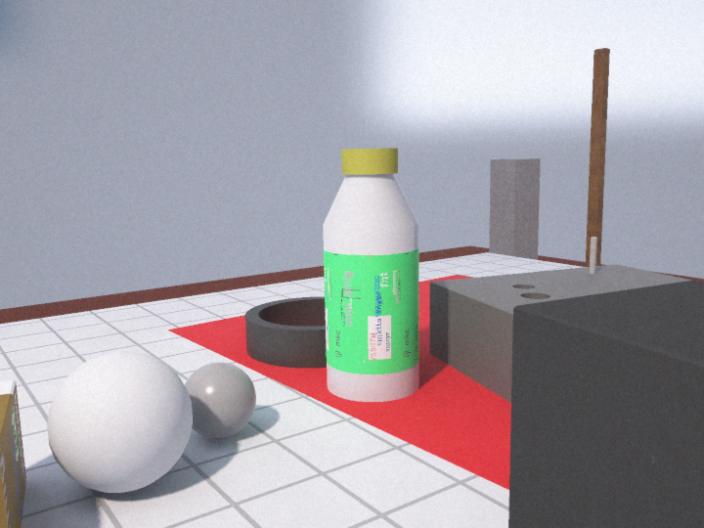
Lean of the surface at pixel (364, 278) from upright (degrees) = 0
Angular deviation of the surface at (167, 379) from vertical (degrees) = 40
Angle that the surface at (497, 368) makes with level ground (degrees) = 90
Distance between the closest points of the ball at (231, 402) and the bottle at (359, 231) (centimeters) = 5.3
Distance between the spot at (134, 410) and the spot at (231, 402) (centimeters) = 6.0
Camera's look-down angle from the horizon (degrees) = 10
